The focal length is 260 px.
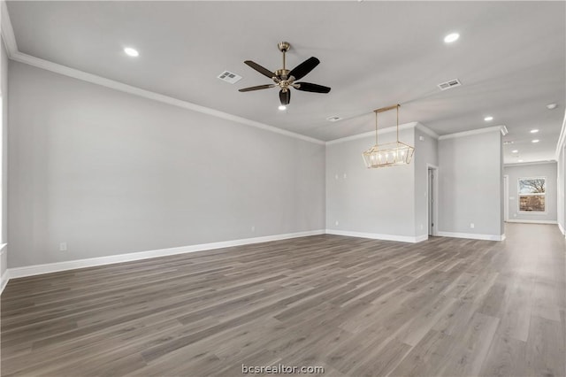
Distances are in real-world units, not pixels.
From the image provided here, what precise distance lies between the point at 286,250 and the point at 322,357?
12.9ft

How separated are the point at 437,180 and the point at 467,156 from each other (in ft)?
3.30

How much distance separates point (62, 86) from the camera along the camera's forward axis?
4027 millimetres

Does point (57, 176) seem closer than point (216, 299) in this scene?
No

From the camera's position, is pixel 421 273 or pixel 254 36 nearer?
pixel 254 36

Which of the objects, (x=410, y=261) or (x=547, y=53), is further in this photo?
(x=410, y=261)

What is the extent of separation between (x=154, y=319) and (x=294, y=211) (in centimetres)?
549

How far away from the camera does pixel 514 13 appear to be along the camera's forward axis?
273cm

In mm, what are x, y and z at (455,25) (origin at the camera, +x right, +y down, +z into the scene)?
(1952, -1842, 2936)

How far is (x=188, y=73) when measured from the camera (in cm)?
417

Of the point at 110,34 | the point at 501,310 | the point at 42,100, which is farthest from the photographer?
the point at 42,100

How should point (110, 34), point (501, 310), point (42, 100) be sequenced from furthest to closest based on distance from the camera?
point (42, 100)
point (110, 34)
point (501, 310)

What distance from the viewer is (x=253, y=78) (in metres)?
4.25

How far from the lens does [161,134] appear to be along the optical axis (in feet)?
16.5

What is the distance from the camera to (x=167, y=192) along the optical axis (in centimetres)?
506

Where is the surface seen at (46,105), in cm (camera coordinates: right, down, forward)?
(-354, -124, 389)

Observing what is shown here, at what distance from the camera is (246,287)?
3.26 m

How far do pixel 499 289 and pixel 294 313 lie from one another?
264cm

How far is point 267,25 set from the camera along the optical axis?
298cm

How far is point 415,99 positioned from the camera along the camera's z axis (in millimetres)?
5105

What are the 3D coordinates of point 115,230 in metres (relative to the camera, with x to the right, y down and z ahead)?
(-2.85, 0.71, 4.42)

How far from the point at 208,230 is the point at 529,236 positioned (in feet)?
31.0

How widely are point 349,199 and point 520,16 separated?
5698 mm
